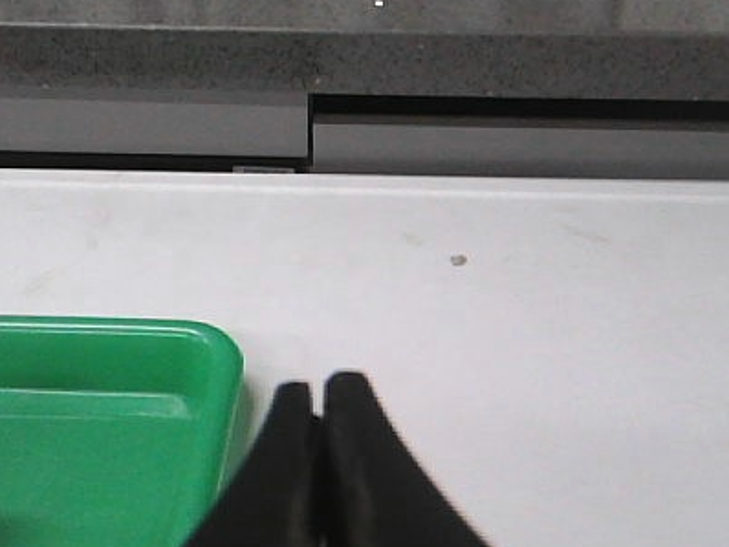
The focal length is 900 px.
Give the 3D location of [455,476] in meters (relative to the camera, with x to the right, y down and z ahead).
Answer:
(0.035, 0.079, 0.363)

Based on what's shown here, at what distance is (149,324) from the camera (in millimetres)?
388

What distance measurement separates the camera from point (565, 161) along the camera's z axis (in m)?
0.562

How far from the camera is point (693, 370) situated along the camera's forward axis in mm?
420

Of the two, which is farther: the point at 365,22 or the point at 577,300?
the point at 365,22

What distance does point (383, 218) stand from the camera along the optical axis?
0.518m

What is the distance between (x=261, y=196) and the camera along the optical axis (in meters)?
0.534

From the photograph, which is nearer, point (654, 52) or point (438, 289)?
point (438, 289)

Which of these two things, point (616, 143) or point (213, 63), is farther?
point (616, 143)

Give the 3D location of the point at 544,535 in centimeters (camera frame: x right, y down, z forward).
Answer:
(6.5, 9.4, 34.1)

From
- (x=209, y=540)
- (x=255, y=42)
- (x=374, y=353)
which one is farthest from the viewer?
(x=255, y=42)

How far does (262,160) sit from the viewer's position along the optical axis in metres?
0.566

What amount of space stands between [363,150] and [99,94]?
0.165 meters

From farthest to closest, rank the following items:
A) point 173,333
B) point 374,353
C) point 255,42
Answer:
point 255,42 > point 374,353 > point 173,333

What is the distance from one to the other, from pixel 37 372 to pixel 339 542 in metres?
0.332

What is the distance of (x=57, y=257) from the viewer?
477 mm

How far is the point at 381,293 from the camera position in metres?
0.459

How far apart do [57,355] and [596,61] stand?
325mm

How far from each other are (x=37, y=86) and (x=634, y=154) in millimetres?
361

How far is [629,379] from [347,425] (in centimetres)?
33.7

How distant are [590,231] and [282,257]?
0.173 m

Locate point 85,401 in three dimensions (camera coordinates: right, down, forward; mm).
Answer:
(-120, 55, 387)

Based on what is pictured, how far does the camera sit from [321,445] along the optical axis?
0.095 meters
